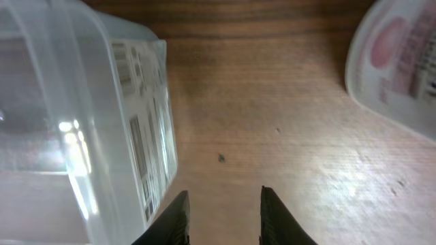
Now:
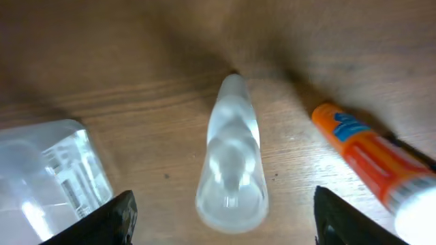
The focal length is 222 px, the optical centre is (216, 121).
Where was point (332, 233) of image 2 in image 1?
on the gripper
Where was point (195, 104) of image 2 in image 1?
[308, 42]
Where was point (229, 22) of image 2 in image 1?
out of view
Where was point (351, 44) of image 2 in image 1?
out of view
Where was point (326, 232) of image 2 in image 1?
on the gripper
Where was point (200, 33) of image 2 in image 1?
out of view
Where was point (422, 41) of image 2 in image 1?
out of view
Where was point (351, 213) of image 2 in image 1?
on the gripper
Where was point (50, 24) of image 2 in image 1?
out of view
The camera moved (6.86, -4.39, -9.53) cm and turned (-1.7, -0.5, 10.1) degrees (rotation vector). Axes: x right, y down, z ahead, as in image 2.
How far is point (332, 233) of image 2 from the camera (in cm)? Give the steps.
Match in image 1: it moves with the camera, so can't triangulate
Depth ~ 8.1 cm
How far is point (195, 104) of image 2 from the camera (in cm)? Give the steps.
Match in image 1: (308, 42)
Lens distortion: small
Corrected for the turn = (308, 42) rotated by (1.7, 0.5, -10.1) degrees = (295, 19)
Parallax in x = 295 - 195 = 100 px
Pixels from centre = 295 - 216 = 79 px
Depth = (focal length * move right - pixels from centre * move ahead) / parallax = (222 * 6.86 - 79 * (-9.53)) / 100 = (1522.92 - (-752.87)) / 100 = 2275.79 / 100 = 22.8 cm
